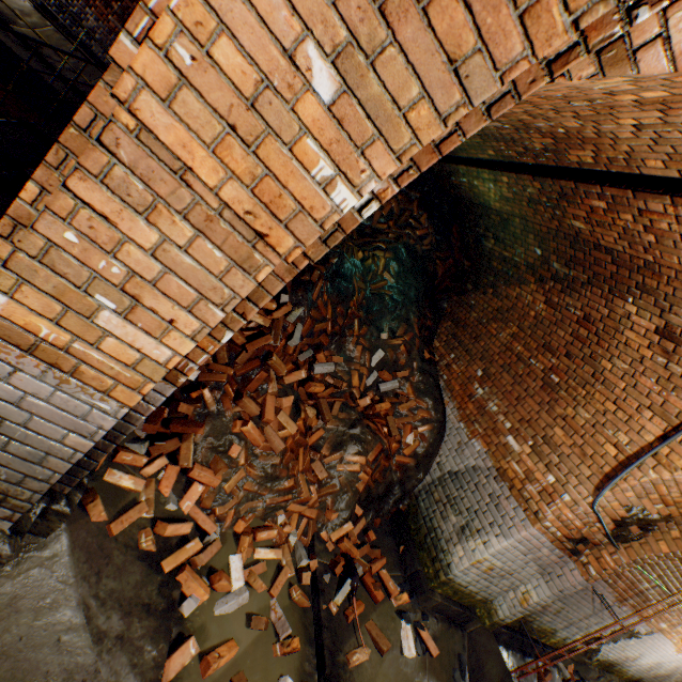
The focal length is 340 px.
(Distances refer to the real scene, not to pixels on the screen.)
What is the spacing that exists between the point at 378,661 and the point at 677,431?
3.84 m

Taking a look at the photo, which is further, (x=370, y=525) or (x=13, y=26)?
(x=13, y=26)

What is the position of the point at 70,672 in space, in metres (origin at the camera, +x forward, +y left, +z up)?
(1.95, 1.55, -1.90)

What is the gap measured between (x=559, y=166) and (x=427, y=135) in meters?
3.23

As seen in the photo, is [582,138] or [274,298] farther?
[274,298]

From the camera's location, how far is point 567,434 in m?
4.32

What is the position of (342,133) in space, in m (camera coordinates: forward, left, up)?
(1.05, 0.00, 0.64)

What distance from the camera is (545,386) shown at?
4.80 metres

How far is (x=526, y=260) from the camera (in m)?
5.24

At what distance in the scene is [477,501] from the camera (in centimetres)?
469

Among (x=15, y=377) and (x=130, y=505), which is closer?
(x=15, y=377)

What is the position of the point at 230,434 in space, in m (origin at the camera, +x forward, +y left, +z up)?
(3.65, 1.18, -1.00)

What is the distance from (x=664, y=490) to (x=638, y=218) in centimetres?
283

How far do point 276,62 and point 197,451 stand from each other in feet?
11.2

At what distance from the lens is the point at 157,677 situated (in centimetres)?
226

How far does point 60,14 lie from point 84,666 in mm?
12563

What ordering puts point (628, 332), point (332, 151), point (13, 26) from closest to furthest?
point (332, 151)
point (628, 332)
point (13, 26)

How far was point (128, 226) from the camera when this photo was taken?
46.4 inches

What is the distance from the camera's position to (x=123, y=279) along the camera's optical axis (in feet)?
4.15

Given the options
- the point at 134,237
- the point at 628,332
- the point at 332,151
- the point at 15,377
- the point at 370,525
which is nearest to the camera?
the point at 332,151

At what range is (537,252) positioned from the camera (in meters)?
4.94

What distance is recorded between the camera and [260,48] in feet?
3.05

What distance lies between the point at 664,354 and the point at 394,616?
13.7ft
